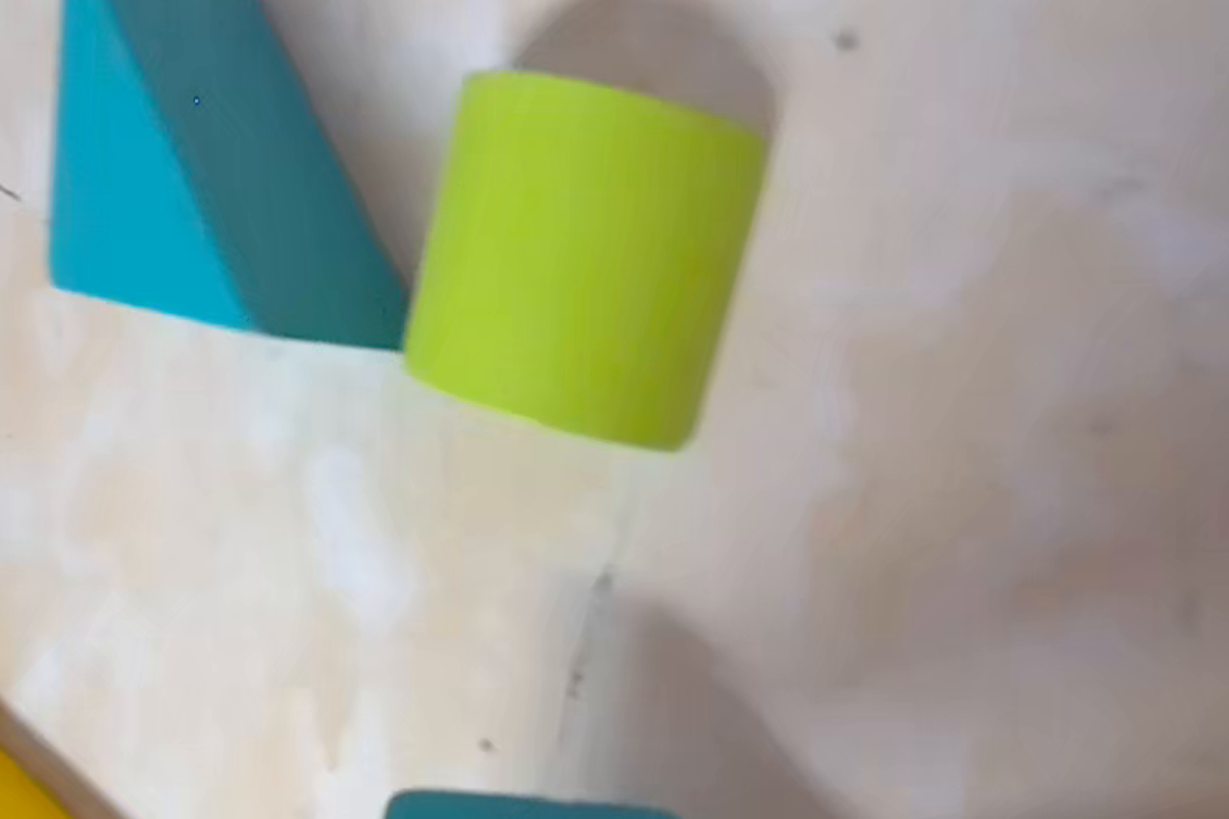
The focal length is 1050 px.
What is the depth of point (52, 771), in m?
0.192
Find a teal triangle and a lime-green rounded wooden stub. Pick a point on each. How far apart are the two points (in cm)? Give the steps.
Teal triangle: at (206, 220), depth ~ 11.0 cm
Lime-green rounded wooden stub: at (591, 220), depth ~ 9.8 cm
Difference in the image plane ~ 3.9 cm
Depth difference = 11.0 - 9.8 = 1.2 cm
Total distance = sqrt(difference in the image plane**2 + depth difference**2) = sqrt(3.9**2 + 1.2**2) = 4.1 cm
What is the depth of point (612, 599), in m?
0.116
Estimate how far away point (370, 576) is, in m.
0.139
